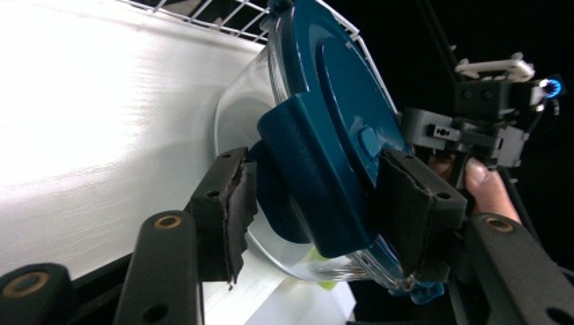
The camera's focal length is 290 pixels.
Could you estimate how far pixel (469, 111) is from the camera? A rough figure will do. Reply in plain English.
From the viewpoint of this photo, pixel (469, 111) is 0.25 m away.

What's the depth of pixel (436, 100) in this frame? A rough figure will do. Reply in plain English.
The range from the camera to pixel (436, 100) is 1.02 m.

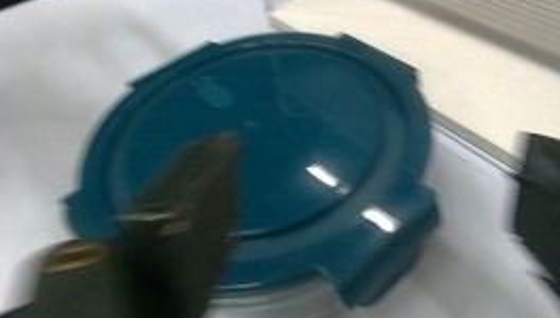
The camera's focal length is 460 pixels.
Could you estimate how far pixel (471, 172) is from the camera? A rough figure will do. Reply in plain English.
From the viewpoint of this photo, pixel (471, 172) is 0.24 m away.

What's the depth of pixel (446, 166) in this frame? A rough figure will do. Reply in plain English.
The range from the camera to pixel (446, 166) is 0.25 m.

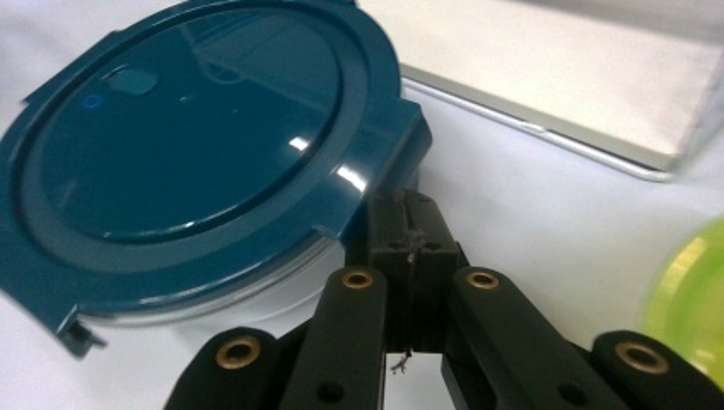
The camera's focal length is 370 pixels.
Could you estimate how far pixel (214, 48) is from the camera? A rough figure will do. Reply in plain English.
From the viewpoint of this photo, pixel (214, 48) is 0.15 m away.

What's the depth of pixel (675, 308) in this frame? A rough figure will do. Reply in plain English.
The range from the camera to pixel (675, 308) is 0.13 m.

